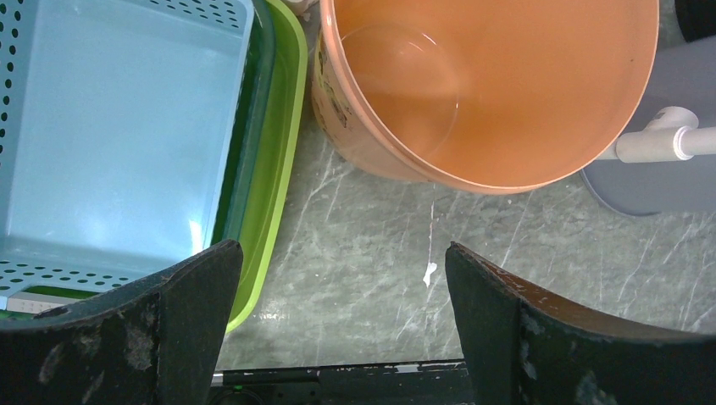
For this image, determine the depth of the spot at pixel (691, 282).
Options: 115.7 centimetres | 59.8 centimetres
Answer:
59.8 centimetres
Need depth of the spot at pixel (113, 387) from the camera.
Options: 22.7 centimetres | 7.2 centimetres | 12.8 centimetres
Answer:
7.2 centimetres
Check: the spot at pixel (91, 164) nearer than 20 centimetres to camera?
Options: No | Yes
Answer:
No
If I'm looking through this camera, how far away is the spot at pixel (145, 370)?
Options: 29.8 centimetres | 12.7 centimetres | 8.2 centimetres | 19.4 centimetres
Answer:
8.2 centimetres
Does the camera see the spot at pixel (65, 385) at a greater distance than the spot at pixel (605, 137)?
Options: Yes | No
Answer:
No
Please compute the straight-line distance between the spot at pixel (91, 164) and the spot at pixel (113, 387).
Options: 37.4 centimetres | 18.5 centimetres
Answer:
37.4 centimetres
